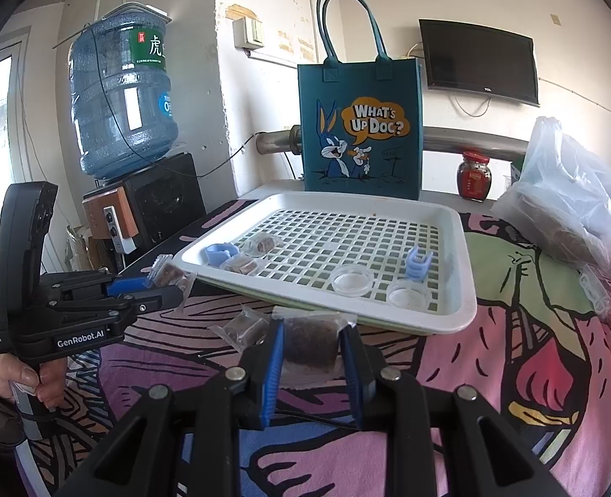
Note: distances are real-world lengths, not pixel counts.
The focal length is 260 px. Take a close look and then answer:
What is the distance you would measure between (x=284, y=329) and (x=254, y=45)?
69.5 centimetres

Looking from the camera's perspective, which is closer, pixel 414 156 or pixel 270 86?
pixel 414 156

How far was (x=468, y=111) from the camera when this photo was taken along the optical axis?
1151 mm

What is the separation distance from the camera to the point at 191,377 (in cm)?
17.3

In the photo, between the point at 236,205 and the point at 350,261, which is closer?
the point at 350,261

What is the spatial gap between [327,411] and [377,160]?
469 millimetres

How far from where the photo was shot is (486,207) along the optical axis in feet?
1.40

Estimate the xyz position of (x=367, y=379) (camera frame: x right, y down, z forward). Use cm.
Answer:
(1.9, 4.1, 7.1)

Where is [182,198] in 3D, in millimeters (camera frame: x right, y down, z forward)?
(-289, -119, 551)

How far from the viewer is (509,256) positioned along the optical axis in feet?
0.87

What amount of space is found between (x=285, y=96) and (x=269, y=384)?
2.844ft

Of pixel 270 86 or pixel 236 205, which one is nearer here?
pixel 236 205

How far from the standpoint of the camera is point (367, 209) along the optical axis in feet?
1.26

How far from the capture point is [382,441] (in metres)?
0.12

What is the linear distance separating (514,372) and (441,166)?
5.018 feet

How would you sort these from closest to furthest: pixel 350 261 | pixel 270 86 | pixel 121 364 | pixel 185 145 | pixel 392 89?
pixel 121 364, pixel 350 261, pixel 392 89, pixel 185 145, pixel 270 86

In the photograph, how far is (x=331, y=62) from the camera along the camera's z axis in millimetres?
425

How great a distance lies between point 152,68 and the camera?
0.37 m

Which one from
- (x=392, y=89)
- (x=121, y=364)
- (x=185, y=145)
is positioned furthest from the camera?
(x=185, y=145)

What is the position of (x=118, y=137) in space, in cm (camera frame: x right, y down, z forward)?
(-36.6, -22.0, 37.1)

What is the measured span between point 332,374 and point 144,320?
22.9 cm

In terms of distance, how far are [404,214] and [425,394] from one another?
0.33m

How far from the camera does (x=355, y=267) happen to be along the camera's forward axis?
257 millimetres
